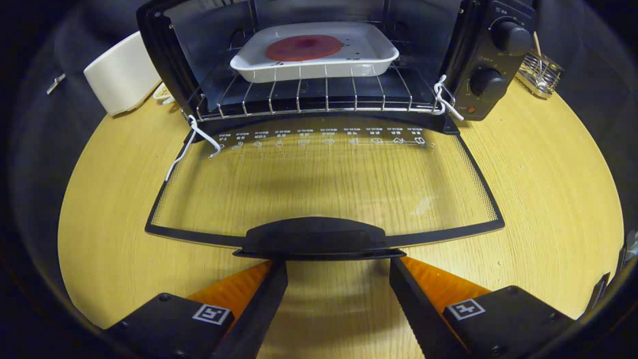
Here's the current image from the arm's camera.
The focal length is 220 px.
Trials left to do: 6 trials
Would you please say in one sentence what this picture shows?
A gripper is in front of an open toaster oven that has a white dish on its wire rack.
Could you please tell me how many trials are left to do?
6 trials are left
So how much further back is the surface at x=330, y=137 than the black toaster oven at x=489, y=62, then?
The surface at x=330, y=137 is 0.10 m farther back.
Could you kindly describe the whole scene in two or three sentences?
A black toaster oven stands on a light wooden table with its glass door folded down, and a white rectangular dish with something flat and red in it sits on the rack. Two dark gripper fingers with orange parts and square black-and-white markers reach in from the bottom of the view. A white object stands to the left of the oven, and a small wire holder is on the right.
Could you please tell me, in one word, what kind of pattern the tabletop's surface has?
Woodgrain
